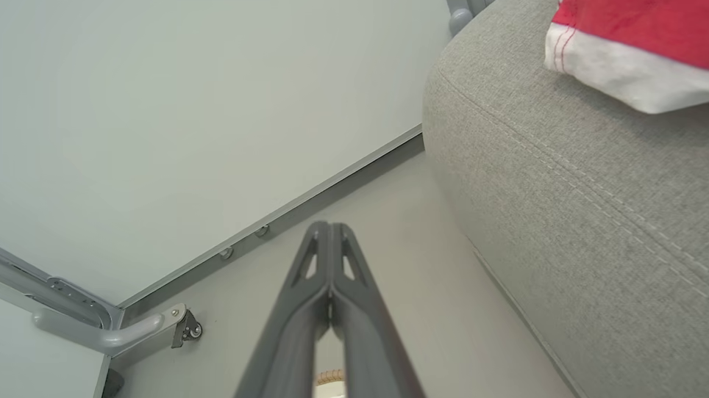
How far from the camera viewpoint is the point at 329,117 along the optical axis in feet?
2.201

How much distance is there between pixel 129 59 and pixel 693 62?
0.623 m

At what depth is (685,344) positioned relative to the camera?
0.555ft

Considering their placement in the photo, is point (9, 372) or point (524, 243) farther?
point (9, 372)

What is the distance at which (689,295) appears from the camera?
16.7 cm

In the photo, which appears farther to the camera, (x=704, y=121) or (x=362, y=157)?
(x=362, y=157)

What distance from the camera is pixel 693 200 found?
173 millimetres

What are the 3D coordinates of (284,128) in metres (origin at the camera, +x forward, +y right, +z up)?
(0.661, -0.129, 0.130)

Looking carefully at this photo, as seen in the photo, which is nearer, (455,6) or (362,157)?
(455,6)

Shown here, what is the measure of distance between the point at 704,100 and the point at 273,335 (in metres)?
0.200

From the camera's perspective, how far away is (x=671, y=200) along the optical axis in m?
0.180

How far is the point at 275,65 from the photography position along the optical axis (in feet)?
1.931

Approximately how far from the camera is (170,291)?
0.893m

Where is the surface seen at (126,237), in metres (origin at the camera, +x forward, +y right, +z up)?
(0.708, -0.479, -0.082)

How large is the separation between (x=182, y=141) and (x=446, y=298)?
51.9 cm

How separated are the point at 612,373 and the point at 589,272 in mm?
66

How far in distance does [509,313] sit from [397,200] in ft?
0.986

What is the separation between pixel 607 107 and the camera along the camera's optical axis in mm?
220

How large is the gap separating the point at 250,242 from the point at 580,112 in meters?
0.772

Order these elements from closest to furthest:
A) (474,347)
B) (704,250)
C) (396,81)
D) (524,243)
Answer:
(704,250), (524,243), (474,347), (396,81)

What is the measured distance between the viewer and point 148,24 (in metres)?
0.496

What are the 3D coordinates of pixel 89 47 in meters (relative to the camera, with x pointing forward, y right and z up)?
(0.489, -0.391, 0.226)

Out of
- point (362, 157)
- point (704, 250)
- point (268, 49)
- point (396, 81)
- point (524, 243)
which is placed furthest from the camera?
point (362, 157)
